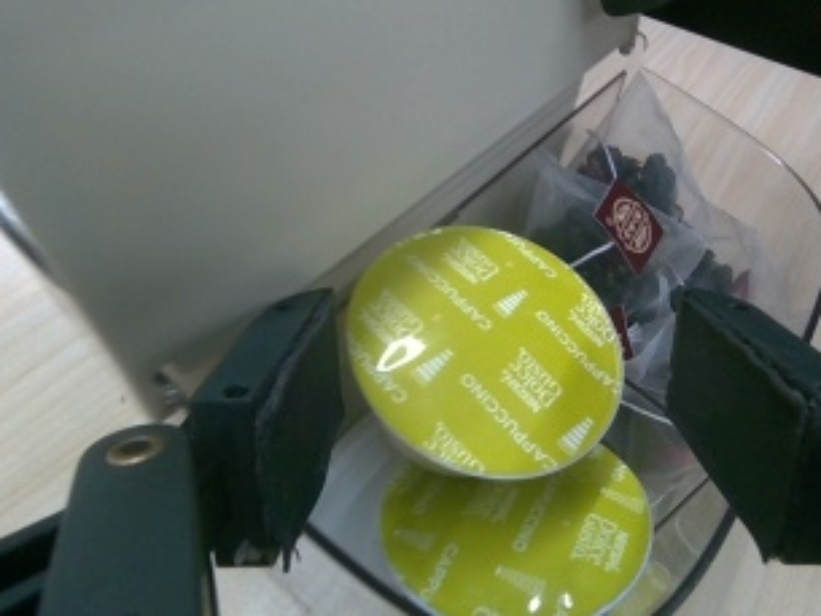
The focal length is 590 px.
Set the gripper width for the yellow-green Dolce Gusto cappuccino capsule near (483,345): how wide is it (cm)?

4.4

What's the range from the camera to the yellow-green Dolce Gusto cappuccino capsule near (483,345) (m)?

0.093

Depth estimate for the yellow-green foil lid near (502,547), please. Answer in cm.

10.7

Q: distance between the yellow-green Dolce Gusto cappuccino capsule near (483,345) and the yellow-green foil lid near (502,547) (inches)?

1.6

